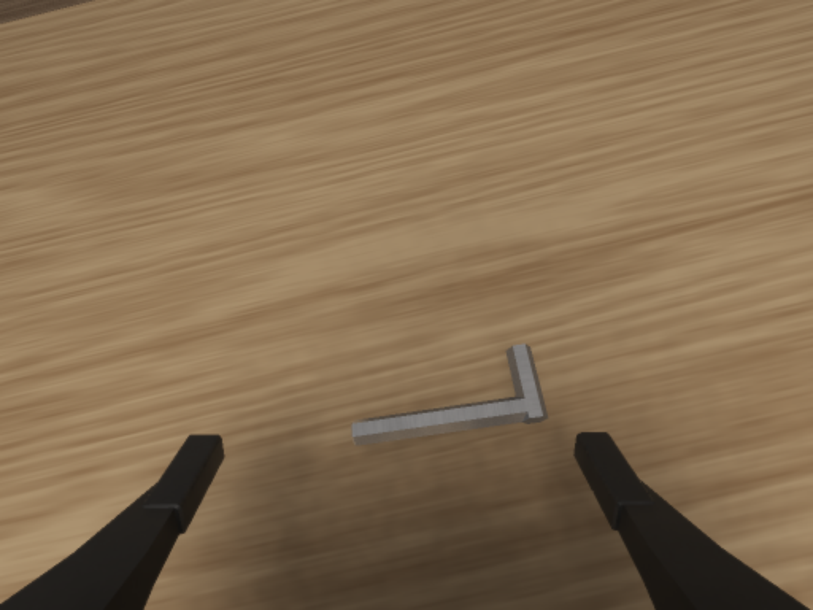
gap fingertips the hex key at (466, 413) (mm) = 36
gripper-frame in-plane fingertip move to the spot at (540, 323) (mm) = right 49, then up 9
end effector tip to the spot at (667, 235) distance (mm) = 128
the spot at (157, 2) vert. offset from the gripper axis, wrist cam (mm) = up 142
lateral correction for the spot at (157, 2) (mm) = left 146
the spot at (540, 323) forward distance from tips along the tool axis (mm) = 55
